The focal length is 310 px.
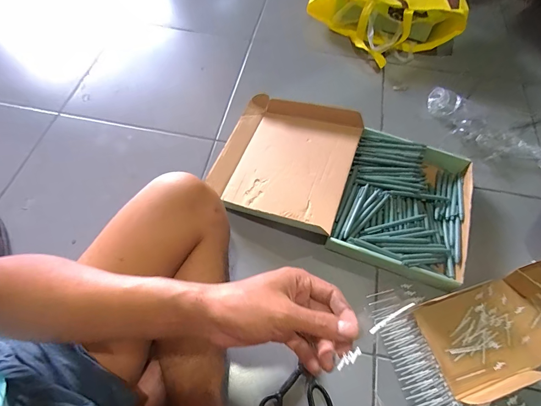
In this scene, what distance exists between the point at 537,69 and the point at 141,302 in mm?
1119

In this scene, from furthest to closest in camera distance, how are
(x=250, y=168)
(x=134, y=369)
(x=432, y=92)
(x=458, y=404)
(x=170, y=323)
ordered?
(x=432, y=92) → (x=250, y=168) → (x=458, y=404) → (x=134, y=369) → (x=170, y=323)

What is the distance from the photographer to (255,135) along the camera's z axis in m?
0.779

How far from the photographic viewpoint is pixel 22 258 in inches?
12.94

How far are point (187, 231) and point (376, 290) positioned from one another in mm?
385

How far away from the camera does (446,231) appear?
65.0cm

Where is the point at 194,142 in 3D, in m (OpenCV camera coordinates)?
(-0.185, -0.147, 0.764)

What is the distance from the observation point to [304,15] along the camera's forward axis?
0.969 metres

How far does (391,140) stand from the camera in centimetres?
73.4

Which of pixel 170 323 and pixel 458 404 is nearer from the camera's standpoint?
pixel 170 323

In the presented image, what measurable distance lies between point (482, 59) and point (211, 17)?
104.5 cm

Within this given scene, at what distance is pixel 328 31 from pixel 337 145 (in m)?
0.507

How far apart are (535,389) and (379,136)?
554 millimetres

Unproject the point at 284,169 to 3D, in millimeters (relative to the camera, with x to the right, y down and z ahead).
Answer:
(31, -74, 704)

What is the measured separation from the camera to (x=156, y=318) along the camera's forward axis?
0.946ft

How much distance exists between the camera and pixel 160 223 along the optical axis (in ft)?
1.406

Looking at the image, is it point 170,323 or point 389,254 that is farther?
point 389,254

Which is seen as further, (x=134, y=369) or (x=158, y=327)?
(x=134, y=369)

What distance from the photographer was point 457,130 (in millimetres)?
776

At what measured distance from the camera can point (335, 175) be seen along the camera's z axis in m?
0.679

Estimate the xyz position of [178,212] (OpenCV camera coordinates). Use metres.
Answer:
(-0.127, 0.013, 0.436)

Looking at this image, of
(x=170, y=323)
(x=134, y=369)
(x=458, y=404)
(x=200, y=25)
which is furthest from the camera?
(x=200, y=25)

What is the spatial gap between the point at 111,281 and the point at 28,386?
0.634ft
